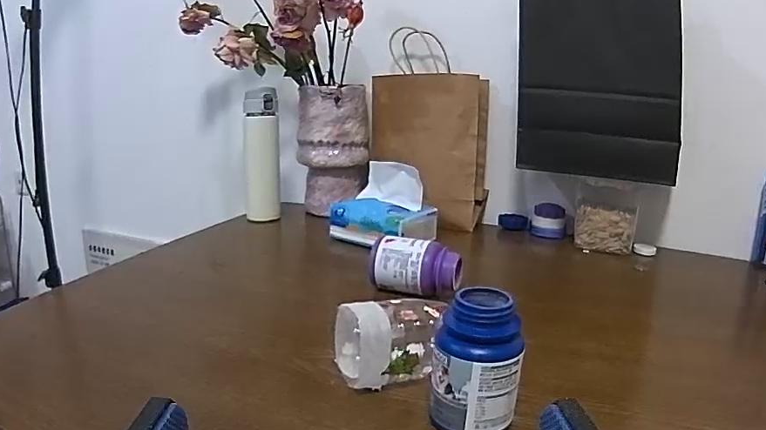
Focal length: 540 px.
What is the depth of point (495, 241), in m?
0.848
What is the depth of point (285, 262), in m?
0.728
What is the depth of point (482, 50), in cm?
87.7
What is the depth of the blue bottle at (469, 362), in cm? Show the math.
Actual size ≈ 6.1 cm
Opposite edges: (432, 357), (520, 369)
Apparent size = √((520 - 432)² + (369 - 357)²) = 89 px
Distance = focal length × actual size / apparent size = 540 × 6.1 / 89 = 37.0 cm
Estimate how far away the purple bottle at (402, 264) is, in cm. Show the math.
Actual size ≈ 10.4 cm
Opposite edges: (369, 260), (461, 273)
Apparent size = √((461 - 369)² + (273 - 260)²) = 93 px
Distance = focal length × actual size / apparent size = 540 × 10.4 / 93 = 60.4 cm
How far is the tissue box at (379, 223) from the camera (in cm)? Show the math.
Actual size ≈ 16.2 cm
Opposite edges: (329, 223), (437, 223)
Apparent size = 437 - 329 = 108 px
Distance = focal length × actual size / apparent size = 540 × 16.2 / 108 = 81.0 cm
